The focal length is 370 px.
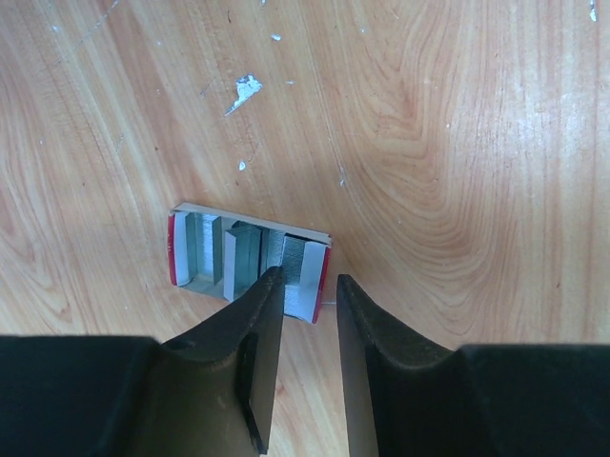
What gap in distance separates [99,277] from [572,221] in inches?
8.24

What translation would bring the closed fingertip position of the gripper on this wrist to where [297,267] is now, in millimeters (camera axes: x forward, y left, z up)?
(1, 4, 4)

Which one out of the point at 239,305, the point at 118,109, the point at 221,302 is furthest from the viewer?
the point at 221,302

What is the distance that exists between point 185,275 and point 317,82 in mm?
99

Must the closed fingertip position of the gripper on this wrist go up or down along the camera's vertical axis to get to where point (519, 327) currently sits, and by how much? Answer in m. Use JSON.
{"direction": "down", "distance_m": 0.019}

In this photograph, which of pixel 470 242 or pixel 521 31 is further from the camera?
pixel 470 242

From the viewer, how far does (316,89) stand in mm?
129

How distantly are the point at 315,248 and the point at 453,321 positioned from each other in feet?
0.21

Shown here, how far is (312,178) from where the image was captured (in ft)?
0.47

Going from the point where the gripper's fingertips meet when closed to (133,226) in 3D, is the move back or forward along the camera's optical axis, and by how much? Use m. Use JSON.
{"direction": "forward", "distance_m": 0.022}

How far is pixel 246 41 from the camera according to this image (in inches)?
5.04

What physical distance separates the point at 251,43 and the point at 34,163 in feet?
0.40

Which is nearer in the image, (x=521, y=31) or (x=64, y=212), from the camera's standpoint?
(x=521, y=31)

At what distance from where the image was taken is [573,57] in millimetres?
108

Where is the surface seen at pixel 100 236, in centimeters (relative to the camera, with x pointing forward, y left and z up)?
(17.9, 10.2, -0.2)

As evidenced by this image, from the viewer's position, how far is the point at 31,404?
0.100ft

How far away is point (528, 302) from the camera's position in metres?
0.14

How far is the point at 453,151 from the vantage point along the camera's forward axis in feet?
0.41

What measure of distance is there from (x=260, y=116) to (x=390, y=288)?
3.33 inches

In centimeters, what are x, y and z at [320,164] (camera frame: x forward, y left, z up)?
(13.9, -0.4, 2.5)

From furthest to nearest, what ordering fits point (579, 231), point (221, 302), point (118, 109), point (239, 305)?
point (221, 302), point (118, 109), point (579, 231), point (239, 305)

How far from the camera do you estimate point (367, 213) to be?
0.14m

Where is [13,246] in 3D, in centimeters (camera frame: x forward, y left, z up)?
(19.6, 15.8, -0.8)

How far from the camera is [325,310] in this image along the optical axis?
6.48 inches

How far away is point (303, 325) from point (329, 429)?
0.07 m

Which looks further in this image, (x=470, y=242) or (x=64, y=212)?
(x=64, y=212)

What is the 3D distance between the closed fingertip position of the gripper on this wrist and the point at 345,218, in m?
0.03
